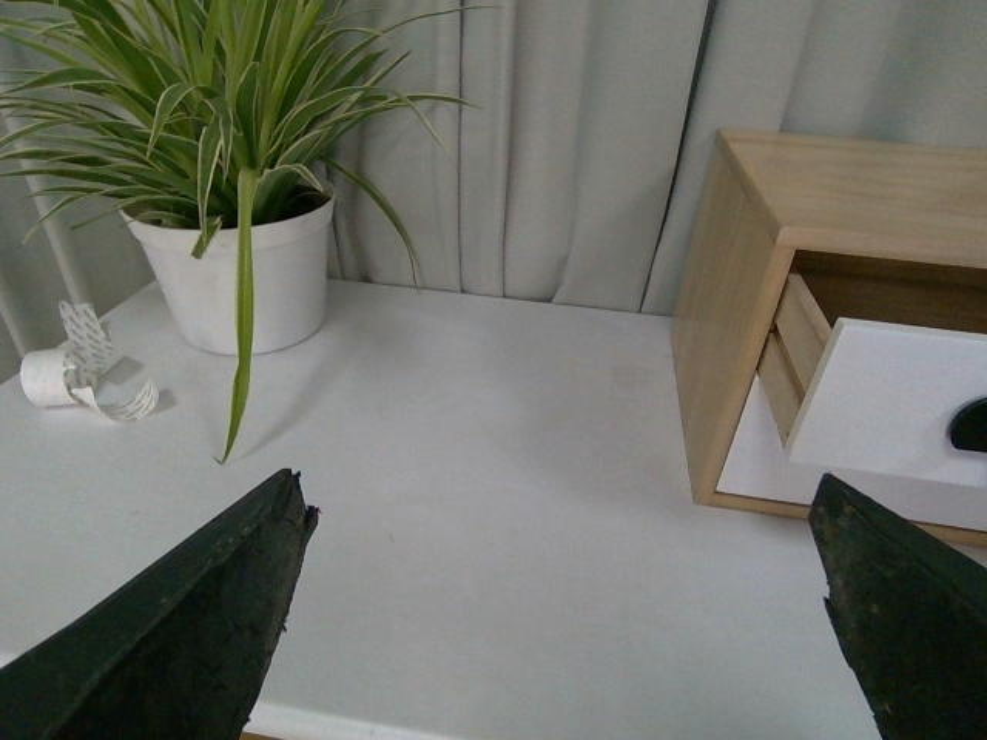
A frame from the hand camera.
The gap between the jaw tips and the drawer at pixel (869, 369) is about 23.0 centimeters.
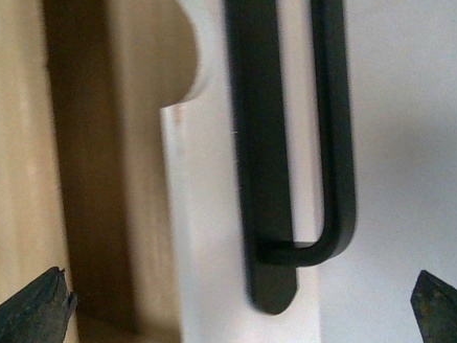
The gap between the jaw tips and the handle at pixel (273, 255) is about 4.6 centimeters.
